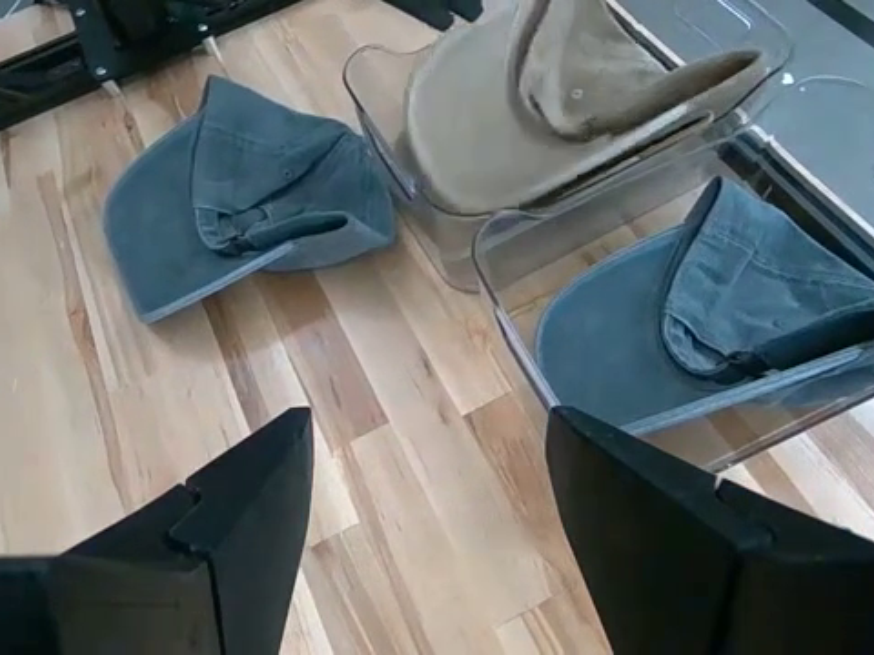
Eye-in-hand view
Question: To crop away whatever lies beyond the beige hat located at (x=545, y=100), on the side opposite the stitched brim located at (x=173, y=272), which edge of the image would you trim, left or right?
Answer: right

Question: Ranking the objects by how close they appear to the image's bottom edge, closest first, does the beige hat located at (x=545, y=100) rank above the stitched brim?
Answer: no

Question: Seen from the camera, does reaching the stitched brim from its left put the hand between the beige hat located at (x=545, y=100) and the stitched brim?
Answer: no

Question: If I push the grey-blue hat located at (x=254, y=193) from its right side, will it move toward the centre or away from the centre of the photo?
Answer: away from the centre

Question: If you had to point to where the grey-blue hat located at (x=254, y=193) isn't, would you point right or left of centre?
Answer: right

